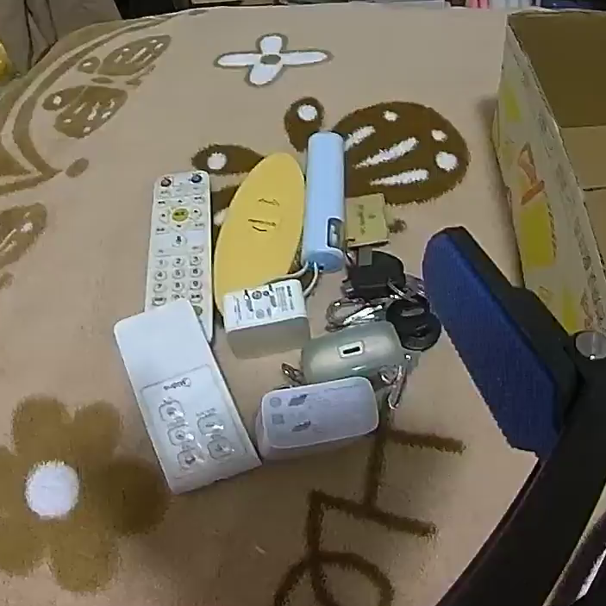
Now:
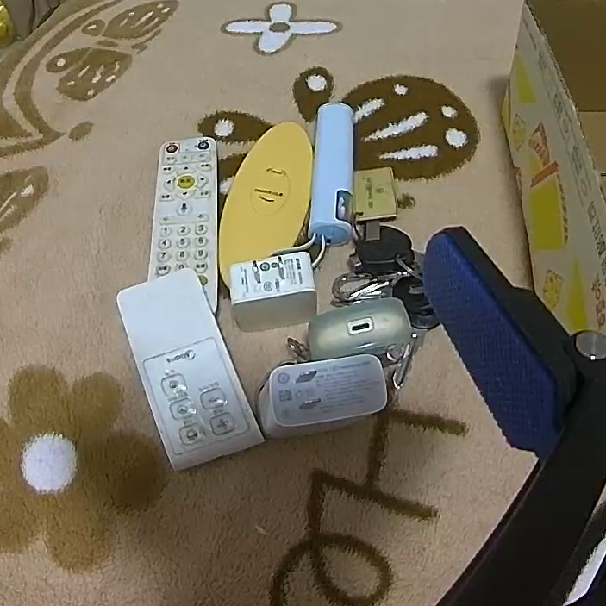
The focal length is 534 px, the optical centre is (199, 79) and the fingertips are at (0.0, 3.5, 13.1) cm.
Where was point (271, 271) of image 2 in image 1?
[263, 299]
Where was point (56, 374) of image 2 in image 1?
[58, 403]
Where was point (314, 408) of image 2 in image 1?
[307, 430]
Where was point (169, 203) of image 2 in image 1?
[164, 236]
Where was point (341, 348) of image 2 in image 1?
[334, 372]
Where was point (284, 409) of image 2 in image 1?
[277, 432]
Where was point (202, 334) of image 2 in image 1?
[198, 361]
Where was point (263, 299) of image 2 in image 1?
[256, 326]
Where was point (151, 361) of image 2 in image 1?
[149, 389]
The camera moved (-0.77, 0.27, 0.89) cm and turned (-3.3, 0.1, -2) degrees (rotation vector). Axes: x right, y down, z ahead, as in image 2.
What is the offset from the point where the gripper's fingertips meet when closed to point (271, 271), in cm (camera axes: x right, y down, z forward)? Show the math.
Same point in image 1: (263, 299)
Lens distortion: significant, but it mostly cancels in the depth
Without the rotation = (263, 299) rotated by (3.3, -0.1, 2) degrees = (254, 266)
Shift in x = 254 − 271 = -17 px
Pixels from centre = 254 − 199 = 55 px
Depth = (focal length × move right − pixels from centre × move ahead) ÷ shift = (534 × (-0.77) − 55 × 0.89) ÷ (-17) = (-411.18 − 48.95) ÷ (-17) = -460.13 ÷ (-17) = 27.1 cm
Right of the camera ≈ 3.9 cm
Down from the camera ≈ 10.3 cm
From the fingertips = (right, down, depth) − fingertips = (3.9, 10.3, 27.1) − (0.0, 3.5, 13.1) = (3.9, 6.8, 14.0) cm
Would the fingertips close on that exact spot? no
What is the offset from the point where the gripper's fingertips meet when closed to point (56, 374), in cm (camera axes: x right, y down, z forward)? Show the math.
Same point in image 1: (58, 403)
Lens distortion: too large to triangulate
Estimated depth ≈ 27.3 cm
Right of the camera ≈ -8.5 cm
Down from the camera ≈ 17.5 cm
From the fingertips = (right, down, depth) − fingertips = (-8.5, 17.5, 27.3) − (0.0, 3.5, 13.1) = (-8.5, 14.0, 14.2) cm
Would the fingertips close on that exact spot? no
